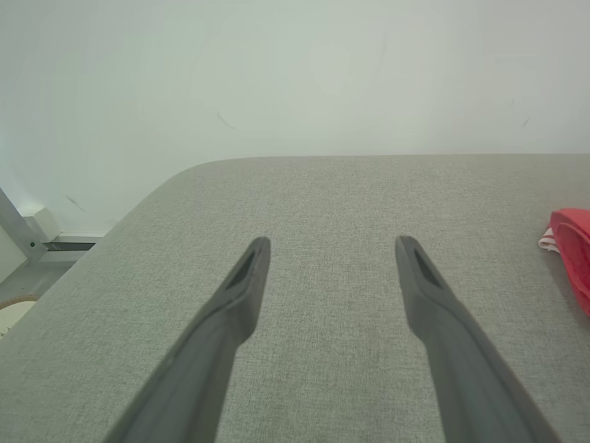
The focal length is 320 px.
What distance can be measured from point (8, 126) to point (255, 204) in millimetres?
755

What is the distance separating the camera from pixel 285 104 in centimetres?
61.8

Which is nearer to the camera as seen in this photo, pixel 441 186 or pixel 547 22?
pixel 441 186

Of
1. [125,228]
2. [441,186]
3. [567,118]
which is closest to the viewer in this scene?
[441,186]

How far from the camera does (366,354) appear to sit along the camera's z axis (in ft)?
0.660

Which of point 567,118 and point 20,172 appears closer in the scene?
point 567,118

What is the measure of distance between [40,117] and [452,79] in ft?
2.833

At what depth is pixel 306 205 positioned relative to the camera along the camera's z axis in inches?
13.92

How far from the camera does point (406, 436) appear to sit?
162mm

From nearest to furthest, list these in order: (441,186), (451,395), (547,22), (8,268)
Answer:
(451,395), (441,186), (547,22), (8,268)

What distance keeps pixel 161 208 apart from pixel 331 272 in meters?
0.261

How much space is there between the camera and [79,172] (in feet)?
2.640

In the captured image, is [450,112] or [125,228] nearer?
[125,228]

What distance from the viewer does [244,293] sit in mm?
84

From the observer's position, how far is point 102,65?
64.6 centimetres

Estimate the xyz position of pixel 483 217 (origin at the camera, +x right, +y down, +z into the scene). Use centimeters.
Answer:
(18.4, -0.4, 28.6)

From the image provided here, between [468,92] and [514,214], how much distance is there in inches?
13.93

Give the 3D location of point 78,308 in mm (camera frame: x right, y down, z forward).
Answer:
(-190, 77, 287)

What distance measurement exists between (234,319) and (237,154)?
0.647m

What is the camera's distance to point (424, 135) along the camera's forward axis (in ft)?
1.947

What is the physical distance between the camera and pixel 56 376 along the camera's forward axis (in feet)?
0.757

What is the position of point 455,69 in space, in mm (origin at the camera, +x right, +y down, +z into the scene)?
(279, -267, 524)

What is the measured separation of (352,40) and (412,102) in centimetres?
15.2
